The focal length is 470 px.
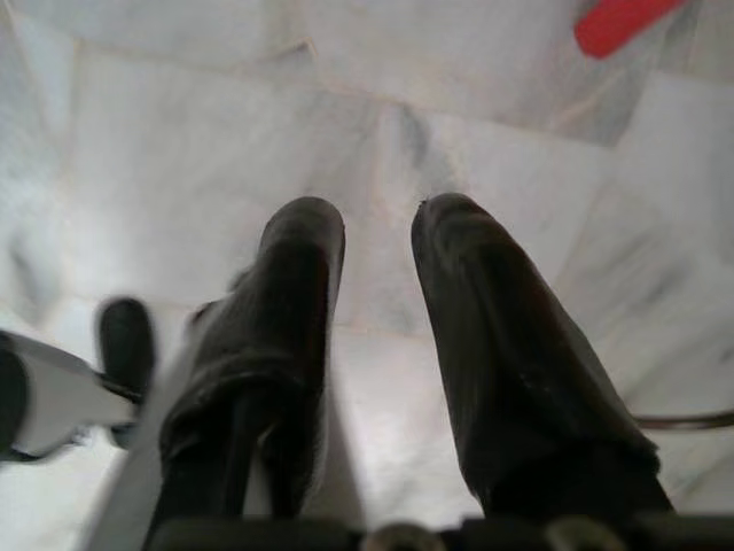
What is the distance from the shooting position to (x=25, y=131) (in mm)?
572

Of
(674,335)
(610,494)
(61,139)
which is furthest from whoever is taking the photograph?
(674,335)

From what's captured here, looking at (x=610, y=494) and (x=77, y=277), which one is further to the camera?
(x=77, y=277)

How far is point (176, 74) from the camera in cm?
59.1

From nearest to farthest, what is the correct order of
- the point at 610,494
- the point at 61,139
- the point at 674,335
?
the point at 610,494
the point at 61,139
the point at 674,335

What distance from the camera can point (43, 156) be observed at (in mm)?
577

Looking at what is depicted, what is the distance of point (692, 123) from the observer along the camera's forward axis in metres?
0.72

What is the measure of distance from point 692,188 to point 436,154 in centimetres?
43.9

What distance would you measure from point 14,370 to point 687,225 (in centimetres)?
89.4

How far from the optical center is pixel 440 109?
2.111ft

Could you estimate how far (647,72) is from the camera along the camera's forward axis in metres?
0.69

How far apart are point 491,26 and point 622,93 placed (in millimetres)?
227

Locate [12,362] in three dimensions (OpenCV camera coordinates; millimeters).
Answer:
(-247, 66, 321)

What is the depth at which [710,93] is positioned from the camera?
72.1 centimetres

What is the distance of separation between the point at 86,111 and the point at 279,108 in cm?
24.1

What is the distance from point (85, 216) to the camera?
1.935 ft

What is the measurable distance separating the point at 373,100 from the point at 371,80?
0.03m

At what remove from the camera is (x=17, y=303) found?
23.13 inches

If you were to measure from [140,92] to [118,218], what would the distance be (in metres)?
0.16

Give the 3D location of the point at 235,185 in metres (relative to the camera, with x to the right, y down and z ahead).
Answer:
(-0.172, -0.110, 0.612)

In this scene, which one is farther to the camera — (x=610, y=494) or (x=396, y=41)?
(x=396, y=41)

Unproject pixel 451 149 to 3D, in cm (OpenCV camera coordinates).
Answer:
(12.3, -16.7, 64.9)

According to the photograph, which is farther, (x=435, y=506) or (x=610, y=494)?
(x=435, y=506)
